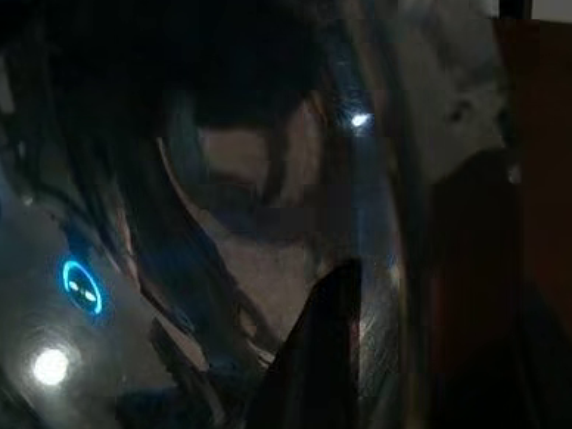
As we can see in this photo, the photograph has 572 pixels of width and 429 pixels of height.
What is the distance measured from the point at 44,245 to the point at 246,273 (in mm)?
73

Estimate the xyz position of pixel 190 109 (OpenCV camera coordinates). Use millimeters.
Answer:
(-22, -24, 141)

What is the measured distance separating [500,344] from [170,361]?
116 mm

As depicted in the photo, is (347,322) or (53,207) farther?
(53,207)

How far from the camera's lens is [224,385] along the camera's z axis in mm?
156

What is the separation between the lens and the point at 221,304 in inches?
6.06

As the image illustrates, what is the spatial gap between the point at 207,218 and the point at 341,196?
0.162ft

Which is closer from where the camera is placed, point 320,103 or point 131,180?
point 320,103

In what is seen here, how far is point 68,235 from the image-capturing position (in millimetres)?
181

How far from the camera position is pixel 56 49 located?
0.493ft

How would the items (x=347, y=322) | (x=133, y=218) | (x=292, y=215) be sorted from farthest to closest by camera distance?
(x=133, y=218) → (x=292, y=215) → (x=347, y=322)

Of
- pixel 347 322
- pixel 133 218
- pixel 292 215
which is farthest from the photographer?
pixel 133 218

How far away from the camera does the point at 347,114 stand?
0.337 ft

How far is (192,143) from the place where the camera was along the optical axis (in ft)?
0.476

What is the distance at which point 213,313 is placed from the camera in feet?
0.516

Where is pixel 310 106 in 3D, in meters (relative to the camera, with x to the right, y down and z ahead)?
(0.005, -0.020, 0.111)

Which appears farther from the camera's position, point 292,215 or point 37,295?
point 37,295

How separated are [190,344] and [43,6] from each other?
91mm

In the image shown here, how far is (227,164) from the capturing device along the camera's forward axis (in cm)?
13.8

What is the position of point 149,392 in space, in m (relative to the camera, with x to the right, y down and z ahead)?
(-0.037, 0.049, 0.171)

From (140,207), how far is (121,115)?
2.5 cm

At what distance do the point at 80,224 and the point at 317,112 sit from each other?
0.096 meters

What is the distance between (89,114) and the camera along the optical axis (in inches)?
6.32
